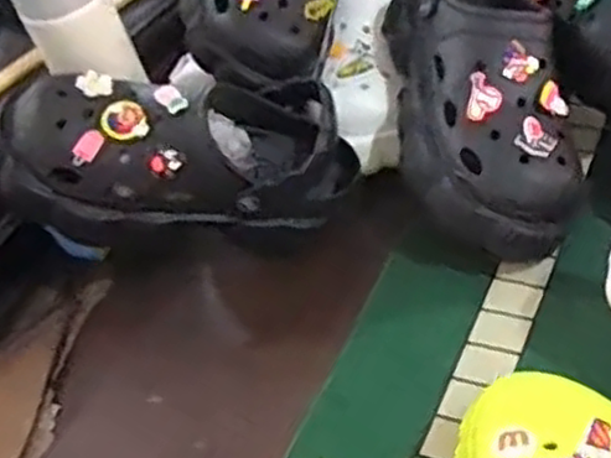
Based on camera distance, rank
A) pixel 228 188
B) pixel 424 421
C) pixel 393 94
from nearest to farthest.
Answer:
pixel 424 421
pixel 228 188
pixel 393 94

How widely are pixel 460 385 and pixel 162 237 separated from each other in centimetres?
29.0

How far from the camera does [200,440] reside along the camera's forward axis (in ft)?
1.932

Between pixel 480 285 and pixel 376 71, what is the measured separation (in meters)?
0.208

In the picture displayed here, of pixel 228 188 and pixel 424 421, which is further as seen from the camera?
pixel 228 188

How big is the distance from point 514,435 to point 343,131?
33.1 cm

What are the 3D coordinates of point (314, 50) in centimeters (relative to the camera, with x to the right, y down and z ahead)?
(0.9, -13.4, 65.4)

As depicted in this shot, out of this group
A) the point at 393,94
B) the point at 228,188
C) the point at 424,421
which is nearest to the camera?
the point at 424,421

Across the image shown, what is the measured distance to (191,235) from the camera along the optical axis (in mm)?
723

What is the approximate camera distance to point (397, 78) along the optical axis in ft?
2.314

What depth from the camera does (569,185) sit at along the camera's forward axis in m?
0.584

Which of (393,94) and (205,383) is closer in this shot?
(205,383)

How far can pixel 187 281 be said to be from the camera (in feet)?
2.298

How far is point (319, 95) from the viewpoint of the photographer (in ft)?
2.116

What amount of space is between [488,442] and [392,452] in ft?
0.371

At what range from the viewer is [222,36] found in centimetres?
66.5

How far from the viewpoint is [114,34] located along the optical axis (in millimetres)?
699

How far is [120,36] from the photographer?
27.96 inches

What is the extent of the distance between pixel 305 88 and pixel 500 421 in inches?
12.08

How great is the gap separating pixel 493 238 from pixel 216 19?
10.41 inches

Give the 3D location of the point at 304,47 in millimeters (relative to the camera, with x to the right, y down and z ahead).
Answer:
(2, -135, 653)

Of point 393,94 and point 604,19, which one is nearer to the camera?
point 604,19

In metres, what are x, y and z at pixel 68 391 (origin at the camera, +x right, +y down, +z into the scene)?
(-0.165, 0.117, 0.651)
